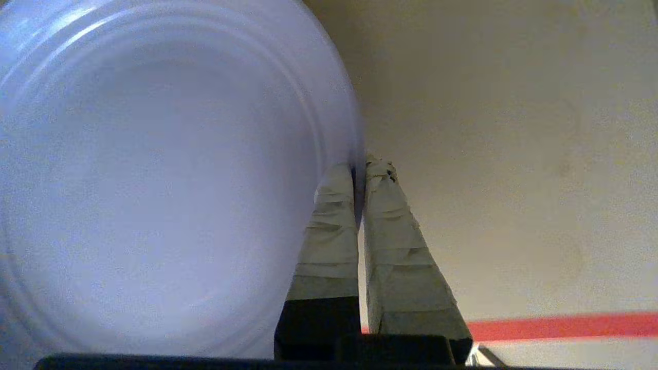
What is the distance between the camera and the point at (207, 97)?
[1] 6.6 inches [2] 12.8 inches [3] 3.4 inches [4] 24.8 inches
Answer: [1]
Along the viewing direction, how far away is the point at (550, 67)?
[1] 3.8 inches [2] 6.3 inches
Answer: [2]
In this picture, how far from the camera is the point at (215, 260)?
[1] 4.3 inches [2] 9.8 inches [3] 6.5 inches
Answer: [3]
